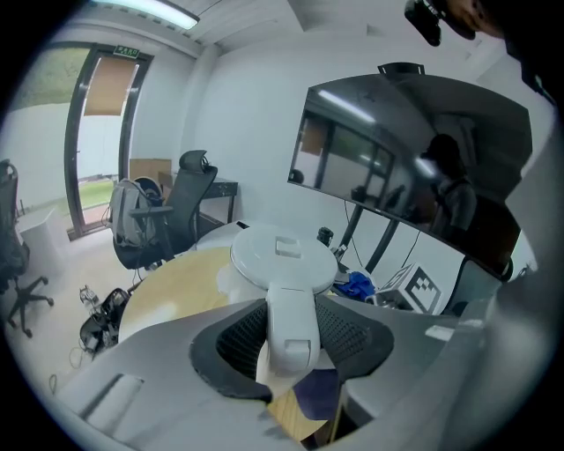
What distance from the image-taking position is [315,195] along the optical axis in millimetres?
1035

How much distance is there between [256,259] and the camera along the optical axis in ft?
0.394

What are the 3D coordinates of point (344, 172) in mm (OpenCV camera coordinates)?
(291, -271, 602)

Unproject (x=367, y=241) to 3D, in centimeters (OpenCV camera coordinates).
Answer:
(61.4, 11.5, 90.7)

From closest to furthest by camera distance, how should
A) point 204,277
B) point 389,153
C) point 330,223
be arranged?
point 204,277, point 389,153, point 330,223

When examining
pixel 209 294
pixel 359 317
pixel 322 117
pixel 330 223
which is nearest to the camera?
pixel 359 317

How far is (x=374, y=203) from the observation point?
510mm

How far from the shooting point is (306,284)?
0.112 metres

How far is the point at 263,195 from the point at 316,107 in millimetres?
837

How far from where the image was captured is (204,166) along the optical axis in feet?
2.751

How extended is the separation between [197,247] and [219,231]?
0.856ft

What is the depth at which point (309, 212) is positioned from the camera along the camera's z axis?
3.574 ft

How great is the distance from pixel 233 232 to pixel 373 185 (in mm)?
1023

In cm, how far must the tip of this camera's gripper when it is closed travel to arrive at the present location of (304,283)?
1.0

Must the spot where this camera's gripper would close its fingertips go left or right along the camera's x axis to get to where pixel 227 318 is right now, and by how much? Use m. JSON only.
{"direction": "left", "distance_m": 0.044}

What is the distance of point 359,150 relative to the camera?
524mm

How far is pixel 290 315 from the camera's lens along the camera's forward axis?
9.3 centimetres

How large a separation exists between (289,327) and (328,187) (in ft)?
2.282

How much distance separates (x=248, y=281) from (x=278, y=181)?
112.2 cm

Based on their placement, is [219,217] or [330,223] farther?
[219,217]

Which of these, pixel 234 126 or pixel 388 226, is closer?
pixel 388 226

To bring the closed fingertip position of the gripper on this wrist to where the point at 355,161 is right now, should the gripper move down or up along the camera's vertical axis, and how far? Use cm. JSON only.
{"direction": "up", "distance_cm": 36.2}

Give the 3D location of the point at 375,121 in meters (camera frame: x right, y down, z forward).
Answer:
(0.409, -0.478, 0.436)

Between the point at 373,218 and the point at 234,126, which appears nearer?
the point at 373,218

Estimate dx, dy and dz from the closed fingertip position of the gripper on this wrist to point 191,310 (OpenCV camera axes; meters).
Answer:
(-0.229, 0.145, 0.134)

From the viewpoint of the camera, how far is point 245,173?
4.111ft

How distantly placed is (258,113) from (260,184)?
708 millimetres
